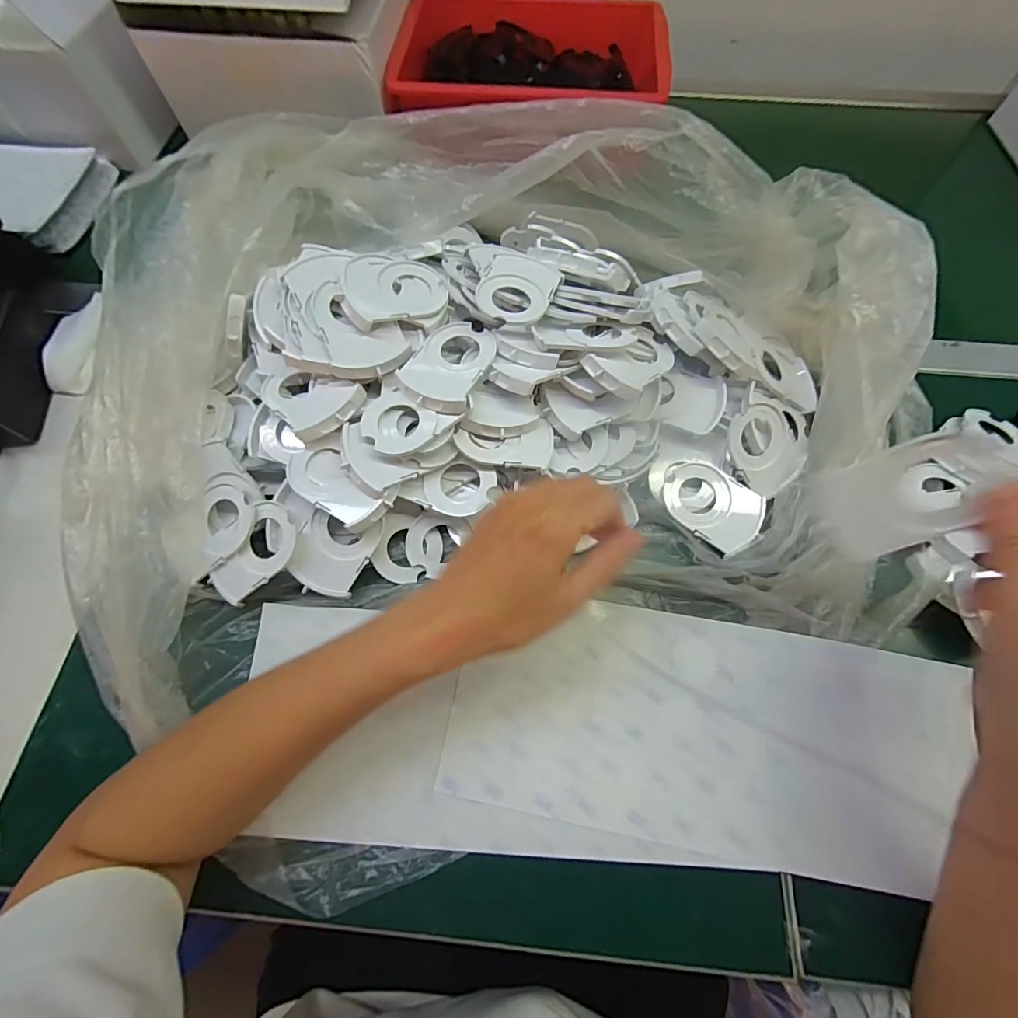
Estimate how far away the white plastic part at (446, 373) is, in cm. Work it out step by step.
Edges: (489, 331), (421, 403)
Physical span ≈ 7.3 cm
Apparent span = √((489 - 421)² + (403 - 331)²) = 99 px
Focal length ≈ 440 px
Depth = focal length · physical span / apparent span = 440 · 7.3 / 99 = 32.4 cm
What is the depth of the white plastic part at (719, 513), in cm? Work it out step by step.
Edges: (664, 471), (758, 534)
Physical span ≈ 8.8 cm
Apparent span = √((758 - 664)² + (534 - 471)²) = 113 px
Depth = focal length · physical span / apparent span = 440 · 8.8 / 113 = 34.3 cm
